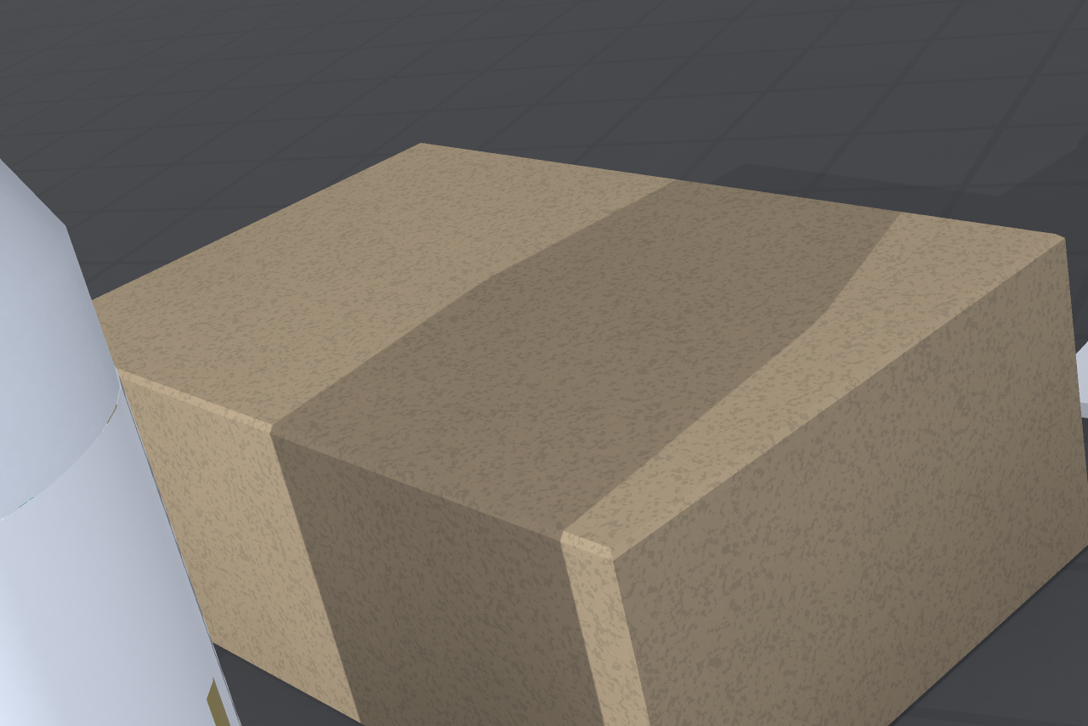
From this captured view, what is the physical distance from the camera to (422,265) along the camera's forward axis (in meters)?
0.261

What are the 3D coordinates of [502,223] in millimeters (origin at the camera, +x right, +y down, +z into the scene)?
(-6, -22, 271)

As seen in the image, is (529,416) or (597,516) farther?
(529,416)

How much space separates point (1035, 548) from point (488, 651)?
7.8 centimetres

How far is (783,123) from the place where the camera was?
43.2 cm

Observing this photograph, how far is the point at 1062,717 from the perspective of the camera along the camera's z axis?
8.38 inches

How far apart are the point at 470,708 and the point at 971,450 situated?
7.0 cm

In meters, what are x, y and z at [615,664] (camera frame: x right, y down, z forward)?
(0.008, 0.032, 0.186)

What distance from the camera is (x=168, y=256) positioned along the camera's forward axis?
1.442ft

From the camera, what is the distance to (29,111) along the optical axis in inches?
24.09

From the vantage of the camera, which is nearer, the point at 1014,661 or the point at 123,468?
the point at 123,468

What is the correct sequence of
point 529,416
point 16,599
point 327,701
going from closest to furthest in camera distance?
point 16,599 < point 529,416 < point 327,701

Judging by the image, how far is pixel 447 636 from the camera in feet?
0.692

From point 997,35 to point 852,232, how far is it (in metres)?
0.243

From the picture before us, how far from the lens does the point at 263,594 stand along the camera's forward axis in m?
0.246

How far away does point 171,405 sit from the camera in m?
0.240

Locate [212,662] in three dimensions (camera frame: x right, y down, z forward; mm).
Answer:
(-30, 27, 160)

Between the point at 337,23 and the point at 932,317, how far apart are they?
457 millimetres

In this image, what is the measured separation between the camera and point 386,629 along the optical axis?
0.729 ft

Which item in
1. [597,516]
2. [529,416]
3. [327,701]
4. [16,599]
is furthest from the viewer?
[327,701]

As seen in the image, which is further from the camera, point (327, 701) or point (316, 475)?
point (327, 701)

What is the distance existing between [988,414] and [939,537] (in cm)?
1.7

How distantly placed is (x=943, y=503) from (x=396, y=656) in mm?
71
